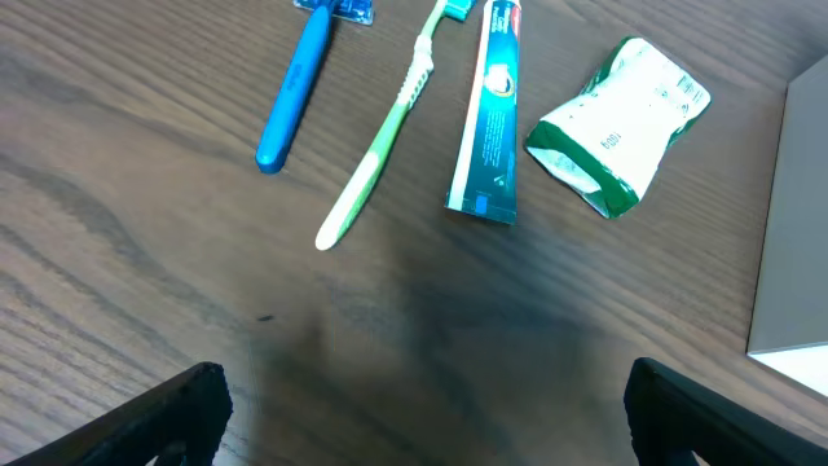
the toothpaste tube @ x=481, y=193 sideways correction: right 3.0 cm
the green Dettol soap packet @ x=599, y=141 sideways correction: right 8.1 cm
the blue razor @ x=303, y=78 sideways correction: left 5.3 cm
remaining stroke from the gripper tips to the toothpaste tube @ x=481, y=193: 10.9 cm
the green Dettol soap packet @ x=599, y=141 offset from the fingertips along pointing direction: 11.2 cm
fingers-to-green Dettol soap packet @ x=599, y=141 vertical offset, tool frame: up 2.8 cm
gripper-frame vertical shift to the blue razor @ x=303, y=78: up 5.1 cm
